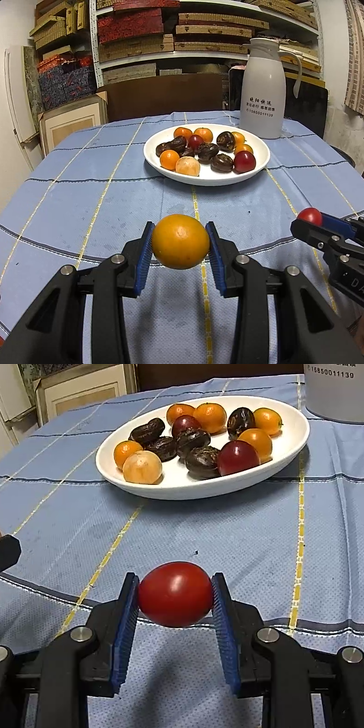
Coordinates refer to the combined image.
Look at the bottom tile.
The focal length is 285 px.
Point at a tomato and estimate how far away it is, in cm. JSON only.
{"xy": [175, 595], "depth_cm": 10.3}
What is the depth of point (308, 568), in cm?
18.5
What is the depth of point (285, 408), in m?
0.34
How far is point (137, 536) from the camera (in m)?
0.26
